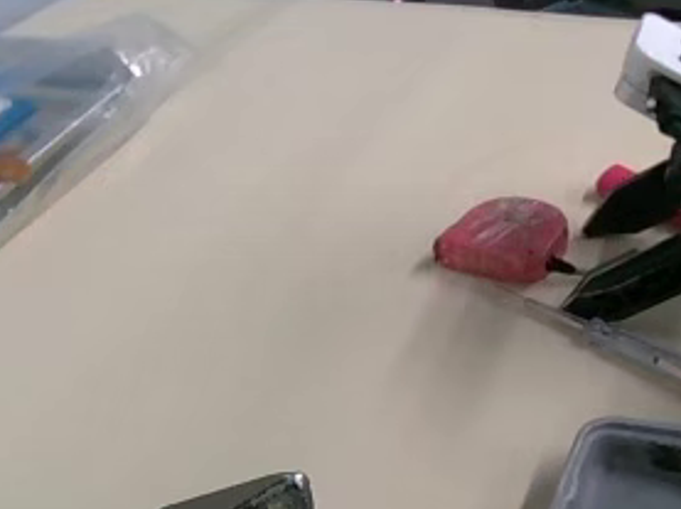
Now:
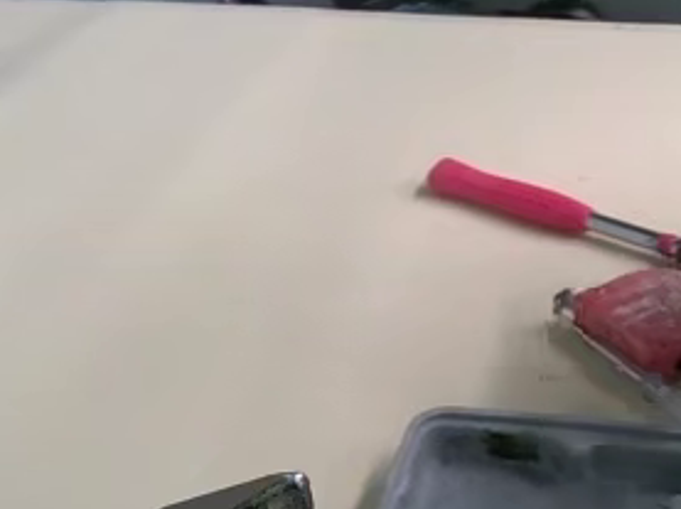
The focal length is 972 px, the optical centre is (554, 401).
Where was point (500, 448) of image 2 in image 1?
[665, 461]
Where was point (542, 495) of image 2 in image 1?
out of view
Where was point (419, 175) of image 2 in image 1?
[587, 181]
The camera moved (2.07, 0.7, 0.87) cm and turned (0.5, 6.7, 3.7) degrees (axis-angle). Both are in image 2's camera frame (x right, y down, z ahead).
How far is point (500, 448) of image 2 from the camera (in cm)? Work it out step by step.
Match in image 1: (665, 461)
Lens distortion: small
Without the rotation = (665, 461) rotated by (-0.5, -6.7, -3.7) degrees = (555, 466)
Shift in x = 555 - 500 = 55 px
Pixels from centre = 555 - 554 = 1 px
Depth = (focal length * move right - pixels from centre * move ahead) / shift = (972 * 2.07 - 1 * 0.87) / 55 = (2012.04 - 0.87) / 55 = 2011.17 / 55 = 36.6 cm
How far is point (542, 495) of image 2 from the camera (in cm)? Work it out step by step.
Match in image 1: out of view, so can't triangulate
Estimated depth ~ 34.4 cm
